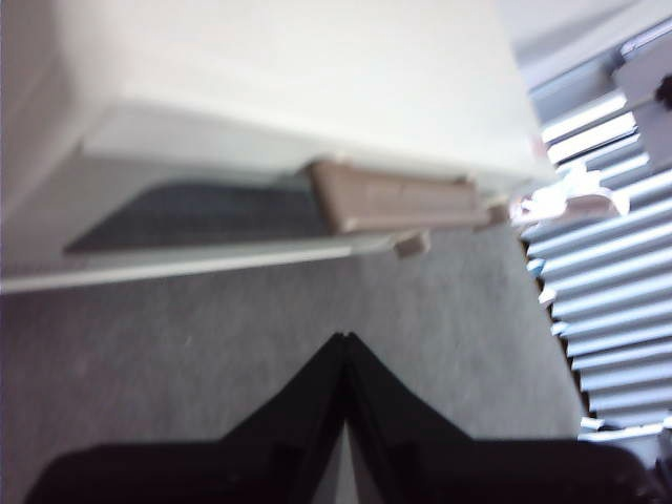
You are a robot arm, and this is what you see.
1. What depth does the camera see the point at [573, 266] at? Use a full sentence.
The point at [573, 266] is at a depth of 310.2 centimeters.
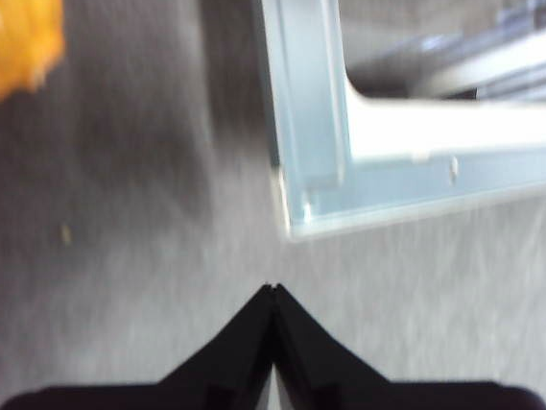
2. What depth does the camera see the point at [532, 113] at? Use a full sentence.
The point at [532, 113] is at a depth of 20.5 centimeters.
